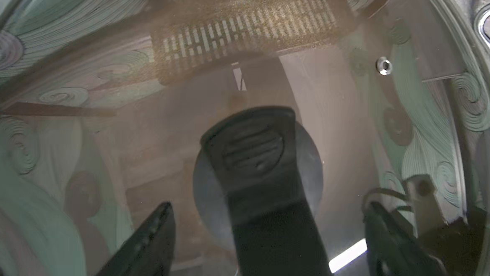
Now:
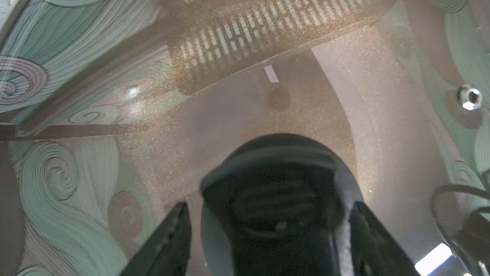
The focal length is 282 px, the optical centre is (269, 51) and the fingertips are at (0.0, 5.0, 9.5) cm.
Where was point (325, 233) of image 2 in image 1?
[291, 167]
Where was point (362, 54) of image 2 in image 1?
[323, 67]
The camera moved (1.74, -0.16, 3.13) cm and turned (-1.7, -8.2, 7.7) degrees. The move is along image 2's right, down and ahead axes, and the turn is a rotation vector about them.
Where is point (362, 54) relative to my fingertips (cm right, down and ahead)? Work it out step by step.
Same point in image 1: (323, 67)
Lens distortion: small
With the camera's turn undone = (323, 67) rotated by (1.7, 8.2, -7.7) degrees = (367, 49)
Parallax in x = 367 - 362 = 5 px, too small to triangulate
Depth by eye ~ 22.4 cm
Right of the camera = (x - centre x) * depth / focal length = (362 - 269) * 22.4 / 282 = 7.4 cm
Down from the camera = (y - centre y) * depth / focal length = (54 - 51) * 22.4 / 282 = 0.2 cm
From the fingertips = (right, down, depth) - fingertips = (7.4, 0.2, 22.4) - (0.0, 5.0, 9.5) = (7.4, -4.8, 12.9) cm
Would the fingertips close on that exact spot? no
